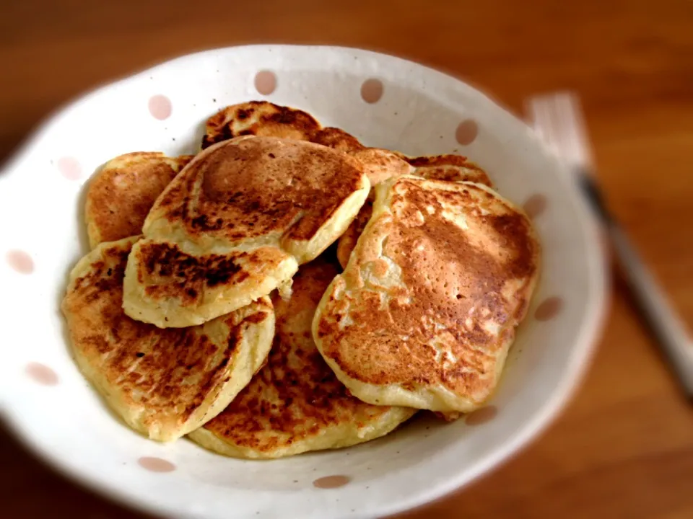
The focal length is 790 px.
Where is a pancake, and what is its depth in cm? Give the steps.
Location: (238, 227)
Opposite edges: (123, 303), (351, 158)
Size in the image = sqrt((351 - 123)**2 + (303 - 158)**2) = 270 px
Actual size ~ 10.4 cm
Distance = focal length * actual size / size in the image = 790 * 10.4 / 270 = 30.4 cm
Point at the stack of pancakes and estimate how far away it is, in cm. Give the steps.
Location: (289, 300)
Opposite edges: (66, 296), (535, 278)
Size in the image = sqrt((535 - 66)**2 + (296 - 278)**2) = 469 px
Actual size ~ 17.9 cm
Distance = focal length * actual size / size in the image = 790 * 17.9 / 469 = 30.2 cm
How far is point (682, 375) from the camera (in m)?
0.267
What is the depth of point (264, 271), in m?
0.291
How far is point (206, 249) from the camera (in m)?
0.304
